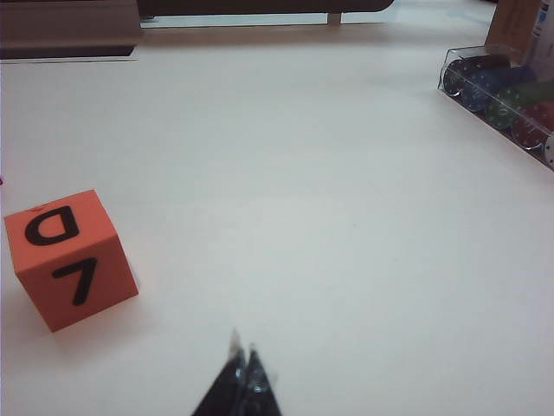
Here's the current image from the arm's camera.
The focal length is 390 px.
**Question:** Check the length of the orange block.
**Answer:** Approx. 70 millimeters

